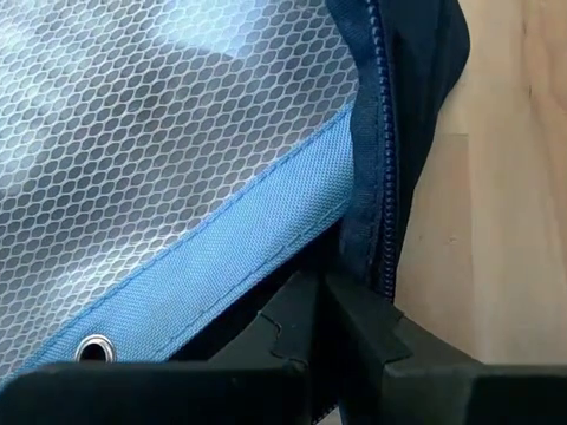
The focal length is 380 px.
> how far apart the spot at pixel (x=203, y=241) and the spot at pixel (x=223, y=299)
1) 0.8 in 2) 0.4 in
1)
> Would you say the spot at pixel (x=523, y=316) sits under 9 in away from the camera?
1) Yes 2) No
1)
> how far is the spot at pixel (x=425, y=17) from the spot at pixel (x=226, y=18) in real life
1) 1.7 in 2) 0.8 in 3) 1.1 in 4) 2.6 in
4)
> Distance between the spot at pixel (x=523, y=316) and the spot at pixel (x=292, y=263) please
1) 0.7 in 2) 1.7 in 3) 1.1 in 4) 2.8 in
4)
